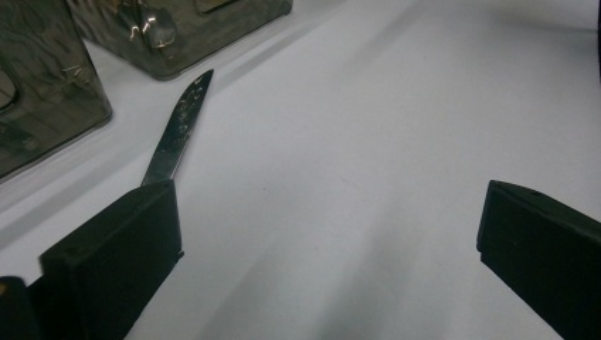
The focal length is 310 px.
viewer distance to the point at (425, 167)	177 mm.
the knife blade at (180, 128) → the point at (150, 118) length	20 mm.
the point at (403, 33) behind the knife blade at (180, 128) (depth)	105 mm.
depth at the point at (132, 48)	190 mm.
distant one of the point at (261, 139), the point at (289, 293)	The point at (261, 139).
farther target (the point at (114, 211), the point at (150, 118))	The point at (150, 118).
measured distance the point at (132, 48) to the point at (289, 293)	173 mm.
